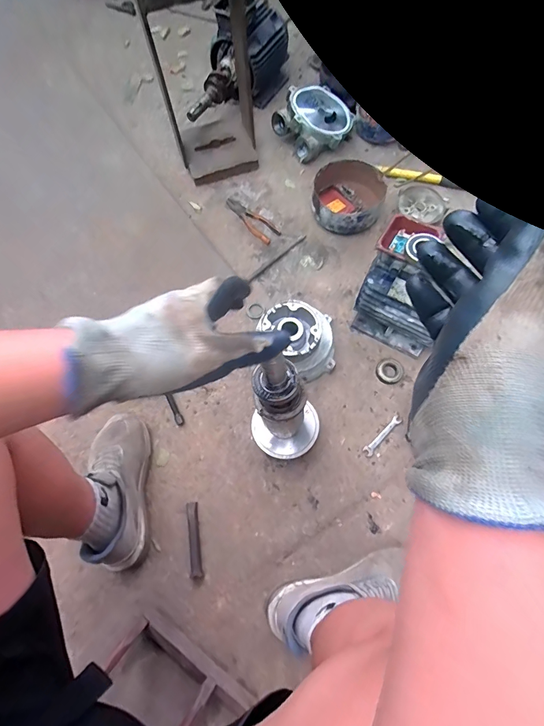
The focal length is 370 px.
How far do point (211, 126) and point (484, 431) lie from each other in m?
1.241

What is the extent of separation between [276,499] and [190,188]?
88.5 centimetres

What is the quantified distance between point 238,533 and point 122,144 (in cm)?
112.9

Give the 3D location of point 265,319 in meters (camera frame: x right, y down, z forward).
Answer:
(-0.015, -0.094, 0.816)

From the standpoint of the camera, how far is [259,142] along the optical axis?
114.8cm

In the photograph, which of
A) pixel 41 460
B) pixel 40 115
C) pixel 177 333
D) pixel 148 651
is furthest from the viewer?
pixel 40 115

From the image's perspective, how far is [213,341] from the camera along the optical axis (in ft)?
0.904

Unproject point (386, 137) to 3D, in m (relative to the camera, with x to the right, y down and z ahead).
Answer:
(0.343, -0.679, 1.123)

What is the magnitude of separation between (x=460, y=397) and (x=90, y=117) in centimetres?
133.9

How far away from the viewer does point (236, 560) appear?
733 millimetres

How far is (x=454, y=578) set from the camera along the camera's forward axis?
15.6cm

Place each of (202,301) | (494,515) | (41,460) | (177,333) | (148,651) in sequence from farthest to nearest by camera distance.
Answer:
(148,651), (41,460), (202,301), (177,333), (494,515)

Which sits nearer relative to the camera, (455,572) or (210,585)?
(455,572)

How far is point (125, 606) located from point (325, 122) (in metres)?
1.346

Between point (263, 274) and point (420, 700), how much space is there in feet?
3.003

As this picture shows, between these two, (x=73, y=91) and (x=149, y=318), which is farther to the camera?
(x=73, y=91)

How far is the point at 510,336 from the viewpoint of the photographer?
0.483ft

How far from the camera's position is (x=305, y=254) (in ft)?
3.312

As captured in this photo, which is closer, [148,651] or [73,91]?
[148,651]

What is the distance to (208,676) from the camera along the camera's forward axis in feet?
2.112

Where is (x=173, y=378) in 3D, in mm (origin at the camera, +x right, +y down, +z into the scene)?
(-70, 11, 266)

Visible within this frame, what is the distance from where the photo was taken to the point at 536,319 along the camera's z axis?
0.477 ft

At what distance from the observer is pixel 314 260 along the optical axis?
1005 mm
